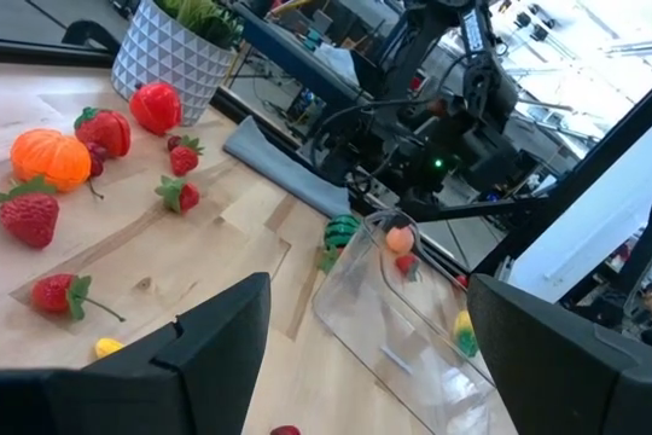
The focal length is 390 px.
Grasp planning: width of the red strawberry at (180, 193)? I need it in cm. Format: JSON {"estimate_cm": 3.3}
